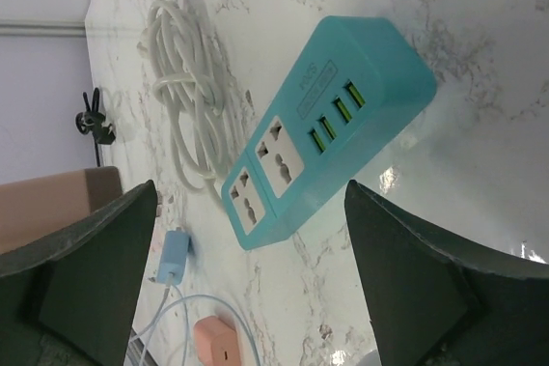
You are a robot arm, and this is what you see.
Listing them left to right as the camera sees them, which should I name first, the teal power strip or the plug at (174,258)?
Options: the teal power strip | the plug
the plug

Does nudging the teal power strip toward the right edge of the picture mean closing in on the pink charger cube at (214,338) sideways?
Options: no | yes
no

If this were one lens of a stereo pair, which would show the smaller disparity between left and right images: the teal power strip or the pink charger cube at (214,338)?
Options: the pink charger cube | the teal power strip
the pink charger cube

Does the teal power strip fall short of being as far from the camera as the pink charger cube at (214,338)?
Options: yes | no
yes

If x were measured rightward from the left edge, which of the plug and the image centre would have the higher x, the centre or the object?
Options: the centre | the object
the centre

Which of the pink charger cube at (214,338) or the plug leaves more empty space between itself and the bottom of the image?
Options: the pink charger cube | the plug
the plug

